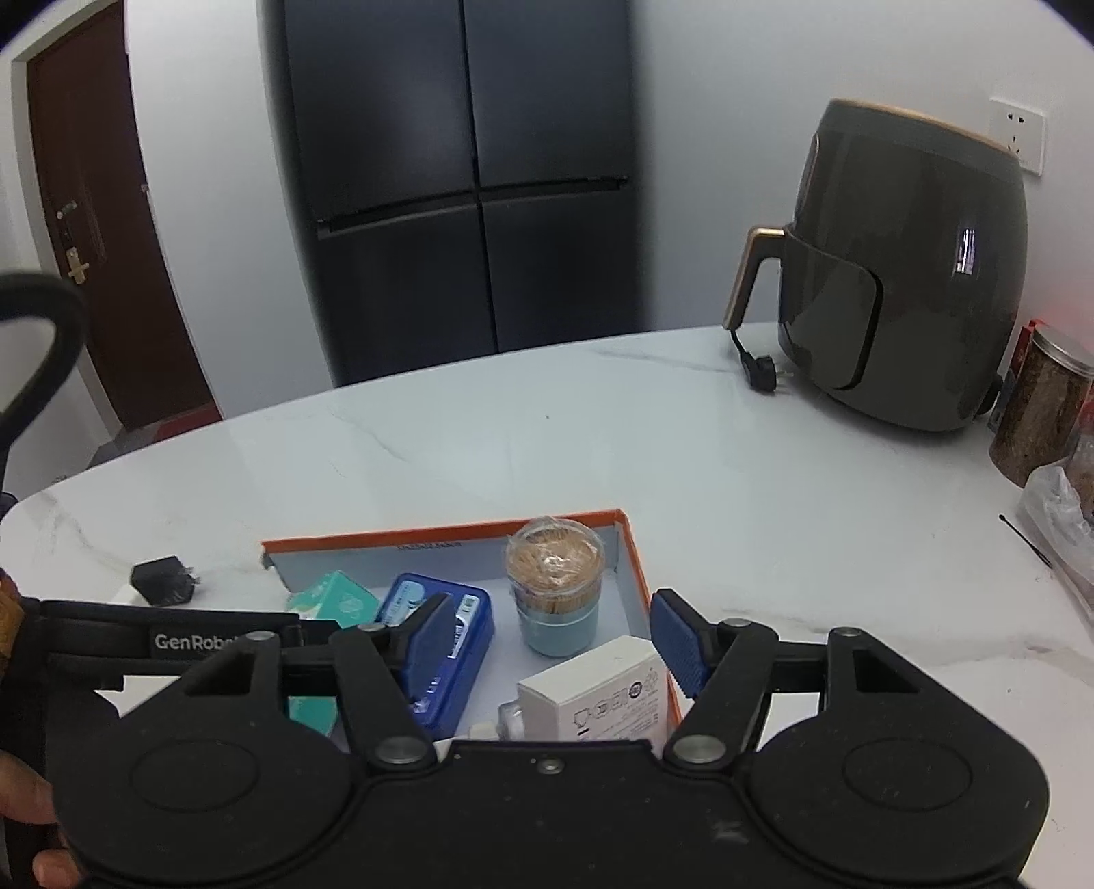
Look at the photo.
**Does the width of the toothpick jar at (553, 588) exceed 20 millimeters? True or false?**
true

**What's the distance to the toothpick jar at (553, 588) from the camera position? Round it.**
~23 centimeters

